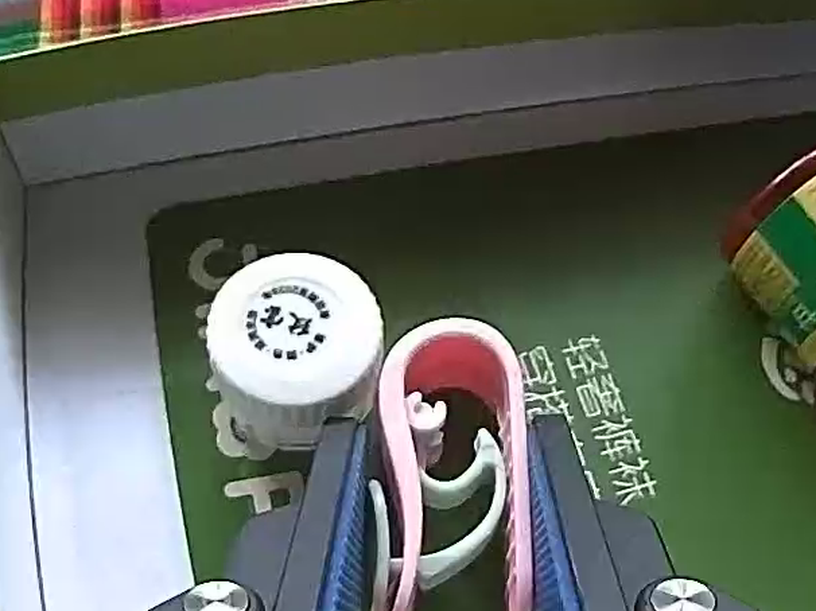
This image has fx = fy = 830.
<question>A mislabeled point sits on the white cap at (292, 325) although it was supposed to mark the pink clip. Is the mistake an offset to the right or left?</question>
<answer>Left</answer>
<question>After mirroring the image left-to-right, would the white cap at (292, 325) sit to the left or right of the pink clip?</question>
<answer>Right</answer>
